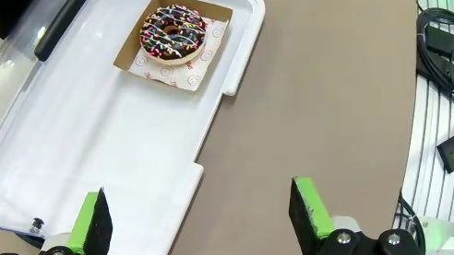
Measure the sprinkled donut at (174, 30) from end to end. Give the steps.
Actual size ≈ 9.3 cm
Endpoints: (143, 23), (202, 46)
Size in pixels = √((202 - 143)² + (46 - 23)²) = 63 px
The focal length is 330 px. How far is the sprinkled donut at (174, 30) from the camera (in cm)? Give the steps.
Depth = focal length · actual size / size in pixels = 330 · 9.3 / 63 = 48.7 cm
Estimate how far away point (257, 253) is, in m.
0.35
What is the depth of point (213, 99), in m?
0.43
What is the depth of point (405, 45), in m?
0.44
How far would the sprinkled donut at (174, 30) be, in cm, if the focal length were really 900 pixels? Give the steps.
Depth = focal length · actual size / size in pixels = 900 · 9.3 / 63 = 132.9 cm
